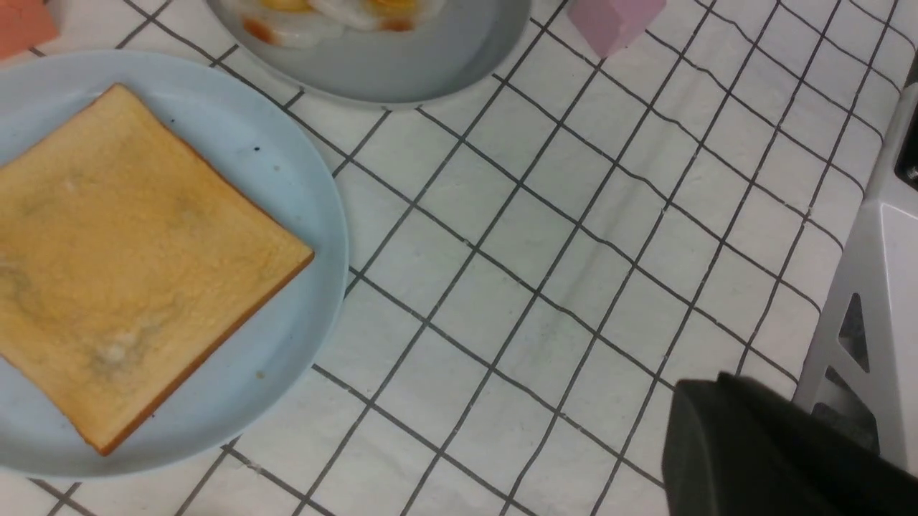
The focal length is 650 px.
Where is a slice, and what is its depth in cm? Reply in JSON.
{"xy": [145, 256], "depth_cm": 27.5}
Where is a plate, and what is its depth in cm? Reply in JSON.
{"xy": [231, 122], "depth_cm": 31.8}
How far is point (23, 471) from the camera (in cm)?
24.3
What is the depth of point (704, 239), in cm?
37.9
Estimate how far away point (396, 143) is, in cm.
34.3
